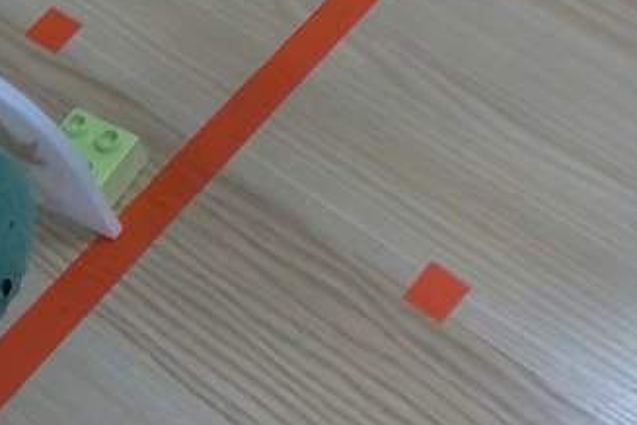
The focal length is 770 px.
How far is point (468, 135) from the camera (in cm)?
33.9
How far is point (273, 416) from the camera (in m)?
0.28
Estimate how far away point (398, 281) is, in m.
0.31
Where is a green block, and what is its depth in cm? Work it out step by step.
Pixel: (112, 151)
Edge pixels: (85, 111), (132, 185)
Apparent size = √((132 - 85)² + (185 - 111)²) = 88 px
Real size ≈ 3.6 cm
Depth = focal length · real size / apparent size = 770 · 3.6 / 88 = 31.5 cm
